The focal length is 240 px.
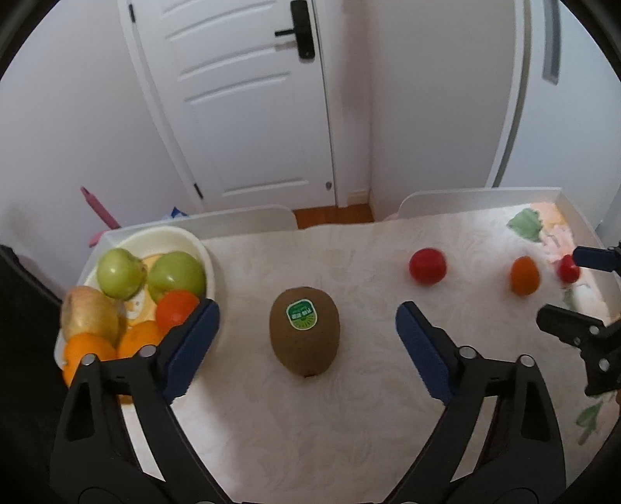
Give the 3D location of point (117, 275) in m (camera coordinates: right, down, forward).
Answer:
(-0.188, 0.037, 0.176)

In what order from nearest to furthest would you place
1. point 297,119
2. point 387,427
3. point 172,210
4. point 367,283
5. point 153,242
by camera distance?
point 387,427, point 367,283, point 153,242, point 297,119, point 172,210

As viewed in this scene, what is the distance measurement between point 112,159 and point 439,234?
1.011 m

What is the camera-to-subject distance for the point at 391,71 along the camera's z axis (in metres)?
0.559

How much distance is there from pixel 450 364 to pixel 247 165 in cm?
119.6

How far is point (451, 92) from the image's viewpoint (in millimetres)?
310

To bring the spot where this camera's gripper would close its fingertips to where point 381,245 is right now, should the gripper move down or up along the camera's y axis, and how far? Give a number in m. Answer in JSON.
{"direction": "up", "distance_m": 0.027}

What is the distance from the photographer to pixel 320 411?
0.129 meters

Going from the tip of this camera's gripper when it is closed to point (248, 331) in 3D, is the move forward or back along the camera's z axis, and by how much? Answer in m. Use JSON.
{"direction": "forward", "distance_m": 0.046}

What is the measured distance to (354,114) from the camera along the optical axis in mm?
940

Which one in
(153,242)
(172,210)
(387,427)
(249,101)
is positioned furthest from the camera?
(172,210)

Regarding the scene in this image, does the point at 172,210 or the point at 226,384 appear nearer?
the point at 226,384

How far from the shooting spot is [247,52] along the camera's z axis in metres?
0.713

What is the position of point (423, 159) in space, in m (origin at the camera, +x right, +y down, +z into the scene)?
(0.280, -0.191, 0.520)

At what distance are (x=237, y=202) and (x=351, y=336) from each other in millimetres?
1251

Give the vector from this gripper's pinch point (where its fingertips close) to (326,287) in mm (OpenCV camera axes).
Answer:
(15, 7, 64)

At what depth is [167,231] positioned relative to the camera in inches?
8.75

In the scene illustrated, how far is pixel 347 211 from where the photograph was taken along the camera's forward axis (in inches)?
51.79

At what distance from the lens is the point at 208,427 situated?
123 mm

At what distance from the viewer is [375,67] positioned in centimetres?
68.9

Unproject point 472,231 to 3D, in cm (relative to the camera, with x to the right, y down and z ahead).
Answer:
(17.1, -0.6, 20.9)

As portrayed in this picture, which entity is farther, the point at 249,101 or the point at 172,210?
the point at 172,210

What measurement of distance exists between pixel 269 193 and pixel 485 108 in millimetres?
1138

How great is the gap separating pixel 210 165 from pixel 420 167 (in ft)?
3.234

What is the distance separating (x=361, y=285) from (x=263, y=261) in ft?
0.304

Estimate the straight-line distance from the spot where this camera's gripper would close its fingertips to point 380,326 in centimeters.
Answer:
7.3

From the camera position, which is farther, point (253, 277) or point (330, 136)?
point (330, 136)
